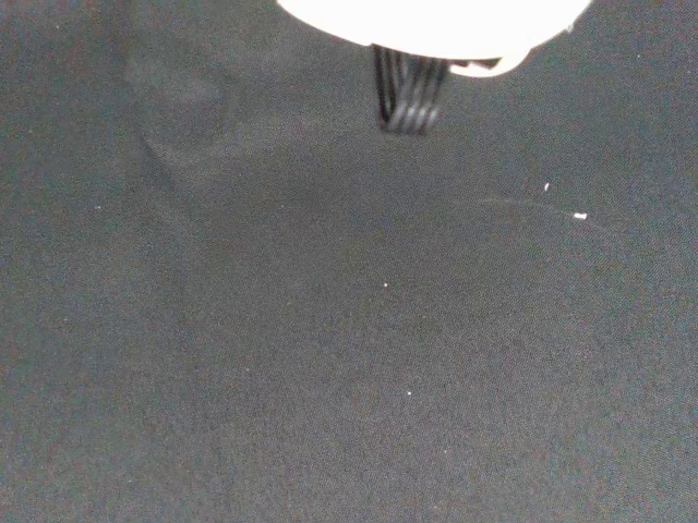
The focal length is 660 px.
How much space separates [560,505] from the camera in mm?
284

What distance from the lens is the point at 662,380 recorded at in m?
0.28

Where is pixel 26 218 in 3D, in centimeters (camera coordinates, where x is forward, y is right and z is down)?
(28.2, -13.6, -1.9)

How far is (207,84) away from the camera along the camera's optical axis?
10.76 inches

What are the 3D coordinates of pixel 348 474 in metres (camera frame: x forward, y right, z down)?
(0.286, -0.002, 0.091)

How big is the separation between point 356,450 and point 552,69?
17.7cm

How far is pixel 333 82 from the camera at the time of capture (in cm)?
27.1

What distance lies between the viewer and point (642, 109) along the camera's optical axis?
267 mm

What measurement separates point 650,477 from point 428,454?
93 mm

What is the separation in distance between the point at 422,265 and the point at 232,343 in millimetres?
87

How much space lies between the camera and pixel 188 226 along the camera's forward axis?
0.917 ft

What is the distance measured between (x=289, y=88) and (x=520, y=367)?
150mm

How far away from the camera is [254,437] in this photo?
28.6cm

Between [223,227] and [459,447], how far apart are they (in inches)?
5.37

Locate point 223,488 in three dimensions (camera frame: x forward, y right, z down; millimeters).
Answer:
(289, -56, 98)

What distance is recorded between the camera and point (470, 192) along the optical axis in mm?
273

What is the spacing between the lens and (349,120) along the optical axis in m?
0.27

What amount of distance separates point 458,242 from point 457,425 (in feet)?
0.26
